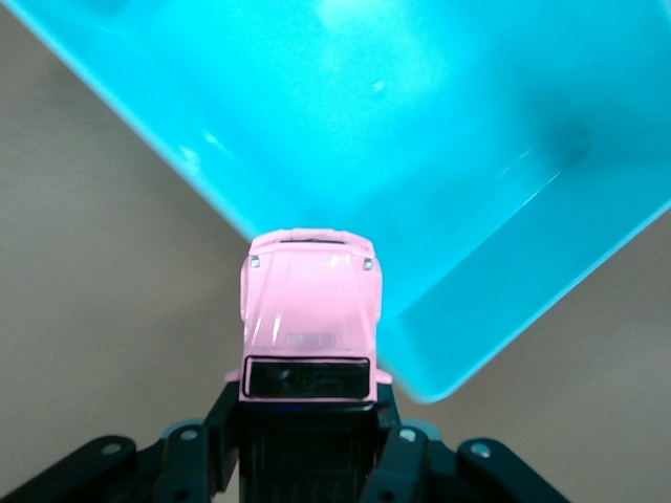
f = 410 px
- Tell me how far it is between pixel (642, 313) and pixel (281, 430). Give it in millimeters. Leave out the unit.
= 400
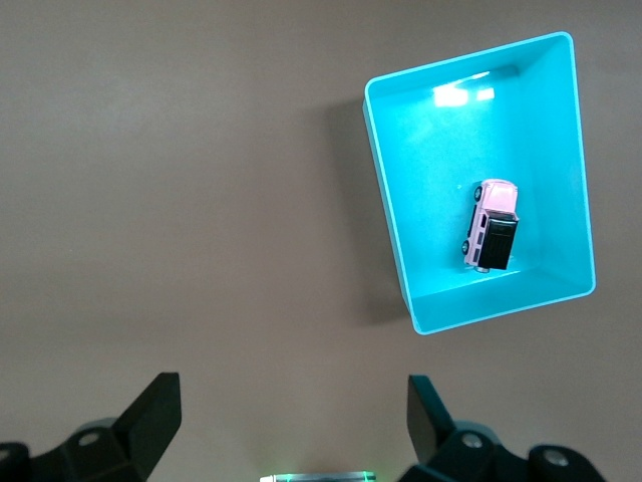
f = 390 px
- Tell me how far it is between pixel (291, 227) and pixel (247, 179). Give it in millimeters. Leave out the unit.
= 93
